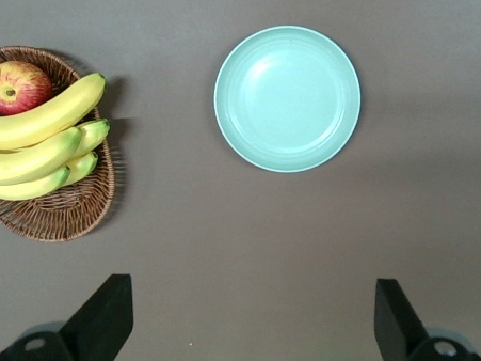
Prompt: You're looking through the wrist camera. How would you move to aim straight at the mint-green plate at column 287, row 98?
Response: right by 19 millimeters; up by 91 millimeters

Prompt: remaining TCP advance to the mint-green plate at column 287, row 98?
Response: about 424 millimeters

